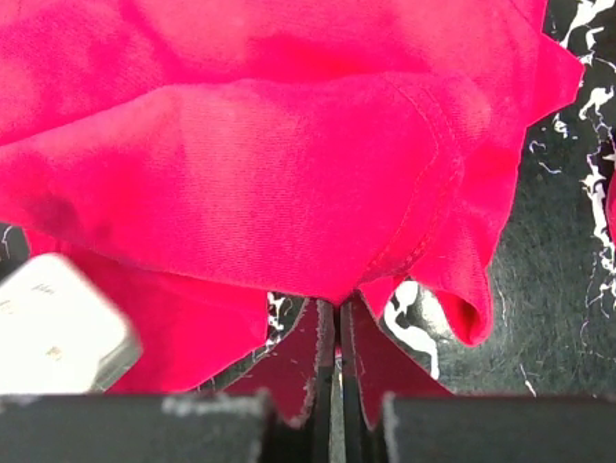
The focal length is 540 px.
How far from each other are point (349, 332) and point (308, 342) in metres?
0.010

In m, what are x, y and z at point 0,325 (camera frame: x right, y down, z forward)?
(-0.082, 0.025, 0.149)

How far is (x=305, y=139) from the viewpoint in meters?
0.142

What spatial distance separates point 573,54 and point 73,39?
252mm

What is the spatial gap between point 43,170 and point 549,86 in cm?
23.9

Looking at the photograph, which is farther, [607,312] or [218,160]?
[607,312]

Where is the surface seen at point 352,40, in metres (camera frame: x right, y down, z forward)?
(0.019, -0.081, 0.227)

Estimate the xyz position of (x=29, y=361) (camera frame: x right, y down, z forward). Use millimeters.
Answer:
(-74, 35, 148)

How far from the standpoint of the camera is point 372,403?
7.3 centimetres

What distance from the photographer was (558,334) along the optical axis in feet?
0.951

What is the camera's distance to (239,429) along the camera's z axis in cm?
3.4

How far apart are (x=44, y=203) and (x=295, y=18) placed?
4.97 inches

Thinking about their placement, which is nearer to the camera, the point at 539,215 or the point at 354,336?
the point at 354,336

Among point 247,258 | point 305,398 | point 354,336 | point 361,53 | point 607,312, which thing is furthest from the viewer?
point 607,312

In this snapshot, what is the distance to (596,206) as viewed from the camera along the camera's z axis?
0.943ft

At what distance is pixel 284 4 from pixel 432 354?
0.648ft

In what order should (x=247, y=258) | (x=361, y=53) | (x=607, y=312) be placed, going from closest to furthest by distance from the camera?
1. (x=247, y=258)
2. (x=361, y=53)
3. (x=607, y=312)

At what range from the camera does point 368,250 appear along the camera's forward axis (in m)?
0.140

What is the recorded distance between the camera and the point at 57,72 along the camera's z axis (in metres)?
0.211

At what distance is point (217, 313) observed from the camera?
31.2cm

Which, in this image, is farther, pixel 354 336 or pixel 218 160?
pixel 218 160

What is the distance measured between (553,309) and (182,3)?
0.796 feet

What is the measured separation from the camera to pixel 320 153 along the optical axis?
0.142 m
